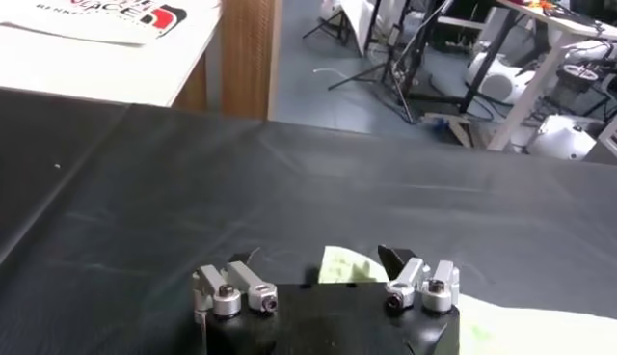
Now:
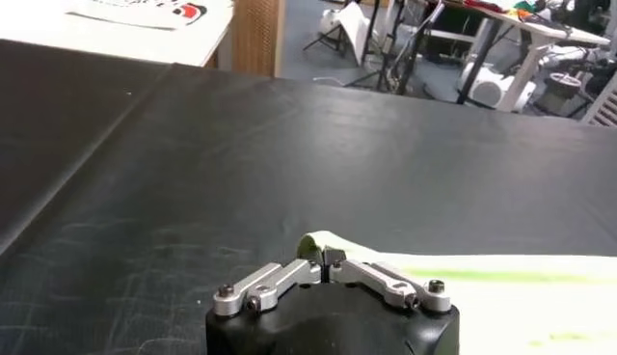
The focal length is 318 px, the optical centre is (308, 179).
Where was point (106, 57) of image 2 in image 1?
[39, 96]
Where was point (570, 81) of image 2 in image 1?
[584, 74]
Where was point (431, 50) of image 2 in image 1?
[437, 38]
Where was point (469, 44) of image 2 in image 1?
[478, 31]
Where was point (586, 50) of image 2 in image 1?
[611, 45]
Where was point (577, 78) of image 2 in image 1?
[594, 71]
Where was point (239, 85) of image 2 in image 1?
[218, 137]
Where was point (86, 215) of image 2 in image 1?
out of view
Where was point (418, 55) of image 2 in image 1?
[425, 45]
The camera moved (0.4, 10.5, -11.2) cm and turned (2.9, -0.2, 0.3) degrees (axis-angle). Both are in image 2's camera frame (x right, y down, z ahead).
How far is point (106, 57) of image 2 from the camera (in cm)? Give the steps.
In image 1: (39, 96)
Lens distortion: small
With the camera's turn undone = (39, 96) rotated by (-2.9, 0.2, -0.3) degrees = (44, 115)
Shift in x = 44 - 106 = -62 px
Pixels from centre = 44 - 308 = -264 px
Depth = (focal length * move right - pixels from centre * move ahead) / shift = (318 * 0.4 - (-264) * (-11.2)) / (-62) = (127.2 - 2956.8) / (-62) = -2829.6 / (-62) = 45.6 cm
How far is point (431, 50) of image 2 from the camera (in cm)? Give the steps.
In image 1: (437, 38)
Lens distortion: small
With the camera's turn undone = (437, 38) rotated by (-2.9, 0.2, -0.3) degrees = (435, 56)
Shift in y = 56 - 50 = 6 px, too small to triangulate
Depth by eye ~ 360.1 cm
